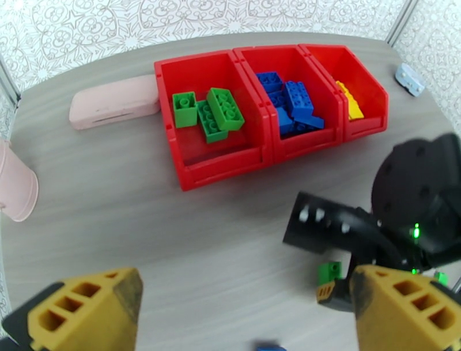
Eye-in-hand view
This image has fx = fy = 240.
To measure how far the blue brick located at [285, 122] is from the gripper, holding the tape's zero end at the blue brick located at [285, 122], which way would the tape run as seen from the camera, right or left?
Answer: Left.
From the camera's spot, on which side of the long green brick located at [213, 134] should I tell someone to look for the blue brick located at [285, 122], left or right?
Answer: Right.
